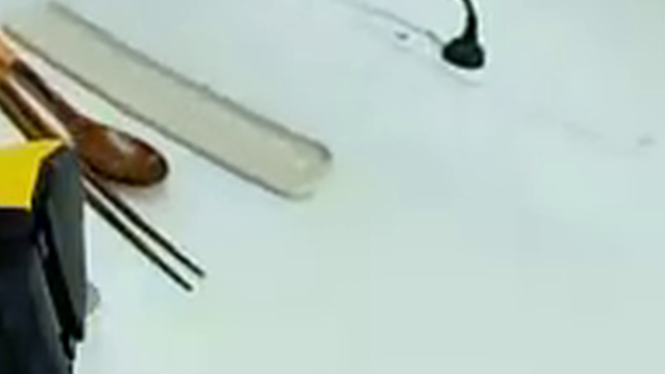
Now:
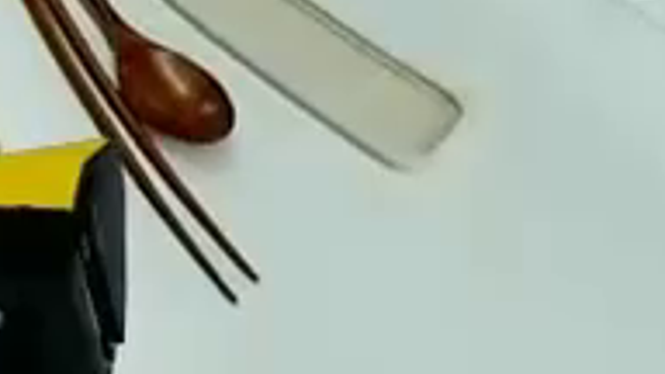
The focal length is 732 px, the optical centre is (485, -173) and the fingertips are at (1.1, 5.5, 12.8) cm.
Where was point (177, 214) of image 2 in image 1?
[134, 232]
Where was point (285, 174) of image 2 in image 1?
[211, 207]
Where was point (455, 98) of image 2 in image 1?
[324, 147]
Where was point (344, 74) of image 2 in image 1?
[240, 136]
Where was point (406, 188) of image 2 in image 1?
[299, 210]
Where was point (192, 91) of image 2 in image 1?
[133, 153]
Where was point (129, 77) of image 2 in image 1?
[85, 146]
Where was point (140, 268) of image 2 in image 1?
[97, 271]
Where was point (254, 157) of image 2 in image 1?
[185, 195]
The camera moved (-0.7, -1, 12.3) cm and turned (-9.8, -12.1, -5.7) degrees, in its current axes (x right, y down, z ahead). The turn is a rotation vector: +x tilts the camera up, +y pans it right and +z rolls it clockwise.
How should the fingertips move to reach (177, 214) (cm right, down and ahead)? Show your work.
Match in image 1: (134, 232)
Lens distortion: too large to triangulate
Depth: about 21.8 cm
Right of the camera: about -11.0 cm
Down from the camera: about 13.9 cm
Offset = (right, down, depth) - fingertips = (-11.0, 13.9, 21.8) - (1.1, 5.5, 12.8) = (-12.1, 8.4, 9.0) cm
Is that point where the fingertips would close? no
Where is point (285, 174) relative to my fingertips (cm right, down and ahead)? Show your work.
Match in image 1: (211, 207)
Lens distortion: too large to triangulate
Depth: about 25.4 cm
Right of the camera: about -7.8 cm
Down from the camera: about 13.5 cm
Offset = (right, down, depth) - fingertips = (-7.8, 13.5, 25.4) - (1.1, 5.5, 12.8) = (-8.9, 8.0, 12.6) cm
Is that point where the fingertips would close? no
